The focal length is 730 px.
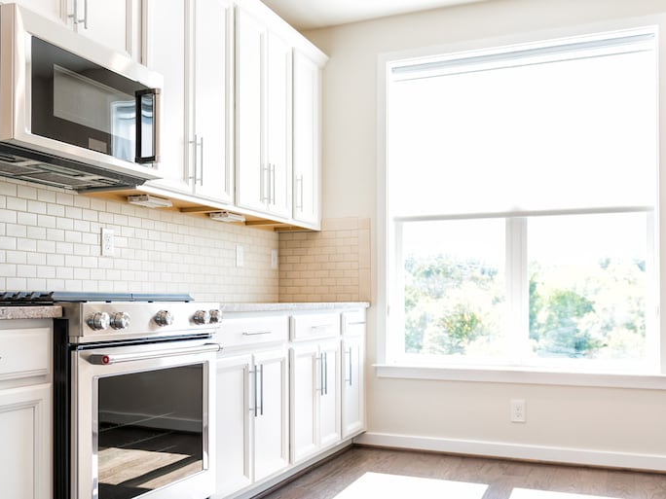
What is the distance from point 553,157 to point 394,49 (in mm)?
1147

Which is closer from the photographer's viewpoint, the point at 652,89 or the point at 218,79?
the point at 218,79

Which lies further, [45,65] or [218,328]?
[218,328]

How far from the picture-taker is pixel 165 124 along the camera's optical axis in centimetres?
288

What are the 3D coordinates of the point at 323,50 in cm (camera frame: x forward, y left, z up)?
(463, 6, 127)

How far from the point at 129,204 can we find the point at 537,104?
2.39 meters

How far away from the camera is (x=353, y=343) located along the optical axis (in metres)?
4.18

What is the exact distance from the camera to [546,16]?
13.5ft

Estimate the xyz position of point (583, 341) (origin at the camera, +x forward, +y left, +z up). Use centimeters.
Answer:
(407, -138, -51)

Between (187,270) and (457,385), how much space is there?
1689 mm

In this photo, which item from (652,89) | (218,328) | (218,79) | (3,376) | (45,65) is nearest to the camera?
(3,376)

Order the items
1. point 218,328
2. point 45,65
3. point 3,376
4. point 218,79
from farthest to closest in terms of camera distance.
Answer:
point 218,79 > point 218,328 > point 45,65 > point 3,376

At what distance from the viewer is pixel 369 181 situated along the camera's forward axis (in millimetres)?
4481

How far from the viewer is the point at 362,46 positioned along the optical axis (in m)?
4.52

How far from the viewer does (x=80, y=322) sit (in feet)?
6.37

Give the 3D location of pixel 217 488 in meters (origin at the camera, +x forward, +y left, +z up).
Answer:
(2.73, 0.44, -0.90)

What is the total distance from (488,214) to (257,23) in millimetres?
1685

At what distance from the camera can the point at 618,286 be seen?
159 inches

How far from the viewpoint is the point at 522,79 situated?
167 inches

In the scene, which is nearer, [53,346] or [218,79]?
[53,346]

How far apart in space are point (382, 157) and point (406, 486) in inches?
76.8

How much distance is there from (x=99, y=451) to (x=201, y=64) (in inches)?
70.3

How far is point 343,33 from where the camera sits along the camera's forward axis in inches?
180
